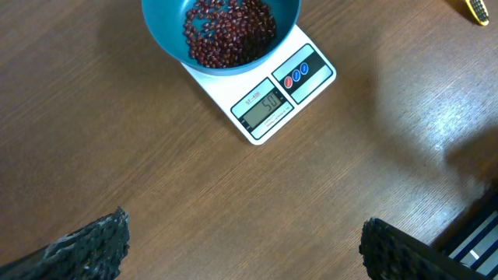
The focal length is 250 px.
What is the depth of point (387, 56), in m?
0.361
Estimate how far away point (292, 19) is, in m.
0.268
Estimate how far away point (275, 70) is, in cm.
33.7
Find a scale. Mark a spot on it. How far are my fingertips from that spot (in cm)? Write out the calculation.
Where the fingertips would meet: at (246, 229), depth ≈ 9.5 cm
Scale: at (261, 96), depth ≈ 33.5 cm
Ahead = object depth - fingertip depth = 33.5 - 9.5 = 24.0 cm
Right of the fingertips ≈ 1.7 cm
Down from the fingertips ≈ -9.1 cm
Distance = √(ahead² + right² + down²) = √(24.0² + 1.7² + (-9.1)²) = 25.7 cm
